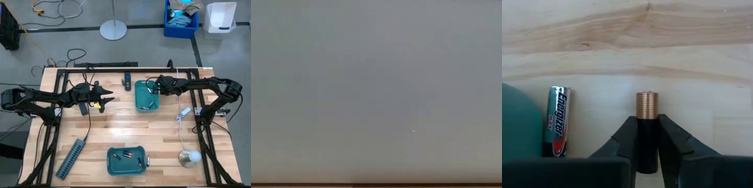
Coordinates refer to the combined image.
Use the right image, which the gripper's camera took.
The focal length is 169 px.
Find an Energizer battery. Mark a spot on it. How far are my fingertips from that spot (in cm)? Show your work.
Where the fingertips would meet: pixel (644, 123), depth: about 10.9 cm
Energizer battery: pixel (558, 121), depth: about 10.5 cm
Forward = object depth - fingertip depth = 10.5 - 10.9 = -0.4 cm
Right of the fingertips: about -5.4 cm
Down from the fingertips: about -0.2 cm
Total distance = sqrt(forward^2 + right^2 + down^2) = sqrt((-0.4)^2 + (-5.4)^2 + (-0.2)^2) = 5.4 cm
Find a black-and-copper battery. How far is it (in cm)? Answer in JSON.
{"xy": [647, 120], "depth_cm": 9.3}
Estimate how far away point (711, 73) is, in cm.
10.7
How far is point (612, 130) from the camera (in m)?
0.113
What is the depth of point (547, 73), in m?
0.121
